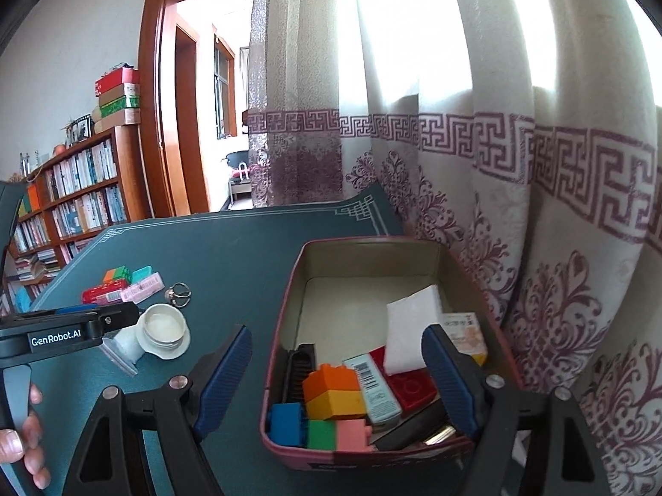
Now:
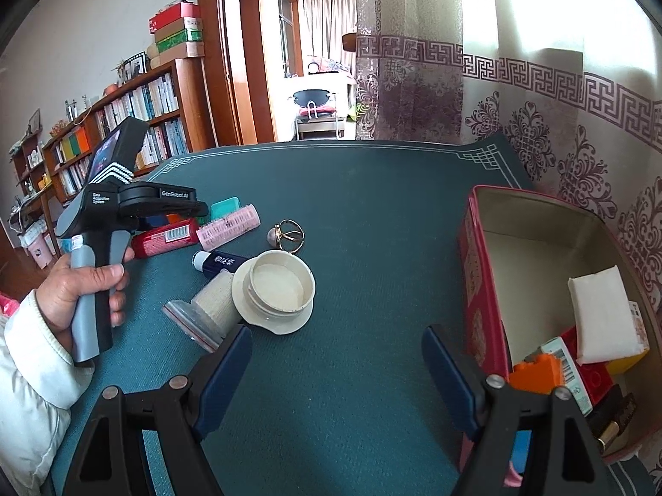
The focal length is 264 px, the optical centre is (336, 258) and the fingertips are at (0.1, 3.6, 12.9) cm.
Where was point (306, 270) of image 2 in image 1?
[180, 316]
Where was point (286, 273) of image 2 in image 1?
[167, 319]
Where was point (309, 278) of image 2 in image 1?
[181, 321]
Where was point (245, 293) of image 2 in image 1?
[143, 332]
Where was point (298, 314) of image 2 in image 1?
[175, 345]
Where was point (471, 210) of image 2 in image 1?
[296, 263]
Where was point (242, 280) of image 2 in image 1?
[142, 324]
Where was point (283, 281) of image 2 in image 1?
[165, 324]
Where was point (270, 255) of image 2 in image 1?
[157, 307]
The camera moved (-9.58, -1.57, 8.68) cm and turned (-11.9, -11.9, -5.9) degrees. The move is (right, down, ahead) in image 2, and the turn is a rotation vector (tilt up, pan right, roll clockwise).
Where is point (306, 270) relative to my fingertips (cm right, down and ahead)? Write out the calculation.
Match in image 1: (180, 316)
Lens distortion: too large to triangulate
Depth by eye: about 19.9 cm
Right of the camera = (x - centre x) * depth / focal length = (306 - 336) * 19.9 / 264 = -2.3 cm
Down from the camera = (y - centre y) * depth / focal length = (270 - 258) * 19.9 / 264 = 0.9 cm
From the fingertips = (right, down, depth) - fingertips = (-2.3, 0.9, 19.9) - (0.1, 3.6, 12.9) = (-2.4, -2.7, 7.0) cm
Between the fingers? no
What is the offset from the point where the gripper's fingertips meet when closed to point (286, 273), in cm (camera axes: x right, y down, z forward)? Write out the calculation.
Match in image 1: (167, 319)
Lens distortion: too large to triangulate
Depth by eye: about 19.5 cm
Right of the camera = (x - centre x) * depth / focal length = (286 - 336) * 19.5 / 264 = -3.7 cm
Down from the camera = (y - centre y) * depth / focal length = (273 - 258) * 19.5 / 264 = 1.1 cm
From the fingertips = (right, down, depth) - fingertips = (-3.7, 1.1, 19.5) - (0.1, 3.6, 12.9) = (-3.8, -2.5, 6.6) cm
Between the fingers? no
